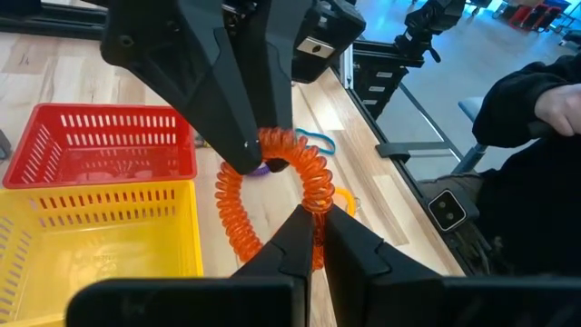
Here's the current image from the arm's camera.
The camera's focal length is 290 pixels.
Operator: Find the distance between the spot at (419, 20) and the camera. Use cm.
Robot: Approximately 67.0 centimetres.
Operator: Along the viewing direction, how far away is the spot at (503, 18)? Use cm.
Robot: Depth: 481.4 centimetres.
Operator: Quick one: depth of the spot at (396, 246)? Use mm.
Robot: 368 millimetres, roughly.
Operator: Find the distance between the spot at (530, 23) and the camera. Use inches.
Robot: About 180.8 inches from the camera.
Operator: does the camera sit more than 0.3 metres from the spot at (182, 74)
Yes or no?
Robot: No
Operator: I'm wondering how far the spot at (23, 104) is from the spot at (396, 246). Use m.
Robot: It comes to 0.503 metres.
